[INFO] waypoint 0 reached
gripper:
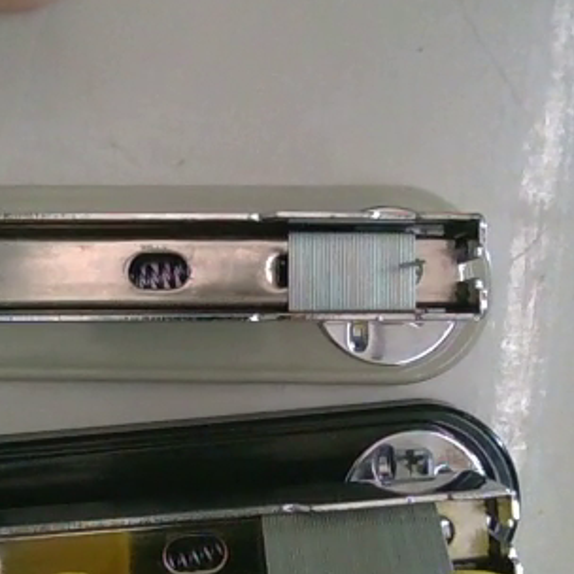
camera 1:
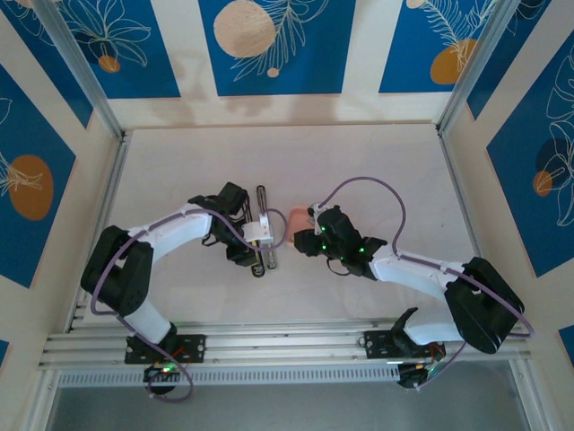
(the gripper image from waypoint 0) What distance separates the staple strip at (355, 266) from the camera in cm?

11 cm.

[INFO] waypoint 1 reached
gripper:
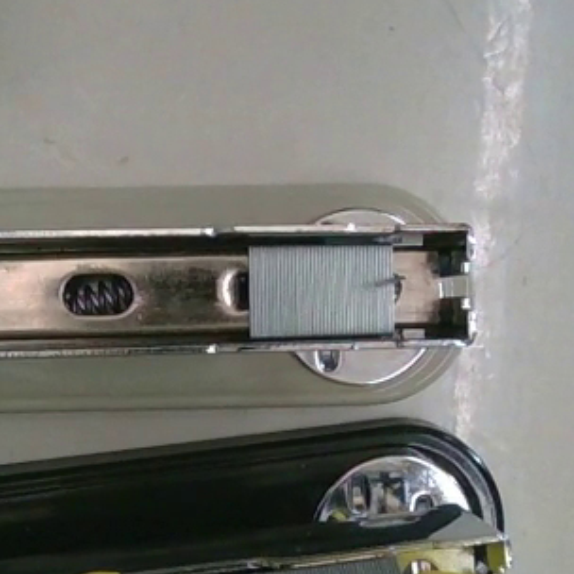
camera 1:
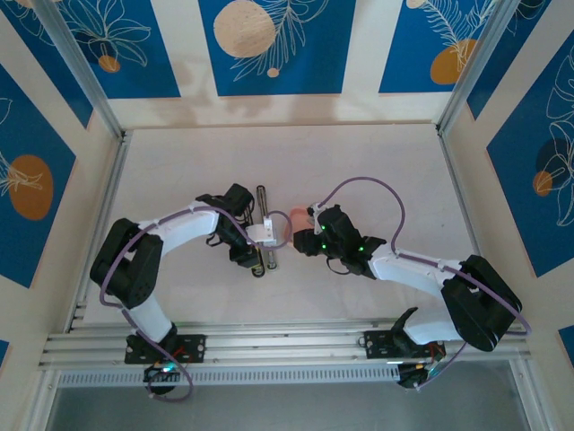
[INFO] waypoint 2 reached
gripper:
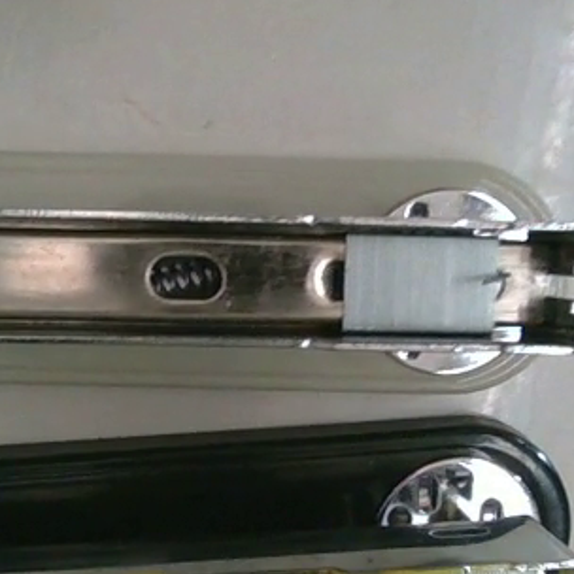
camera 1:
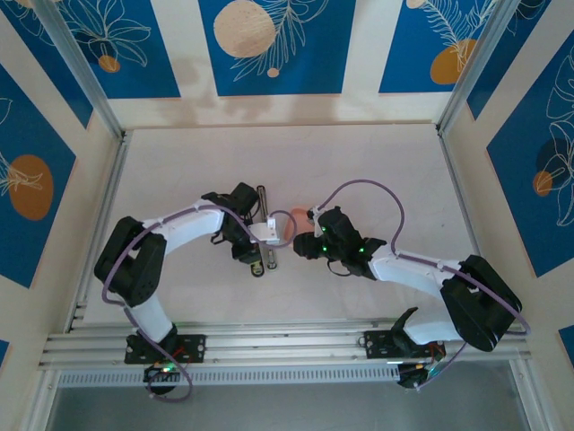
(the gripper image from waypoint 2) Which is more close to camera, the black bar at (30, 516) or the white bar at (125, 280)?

The white bar.

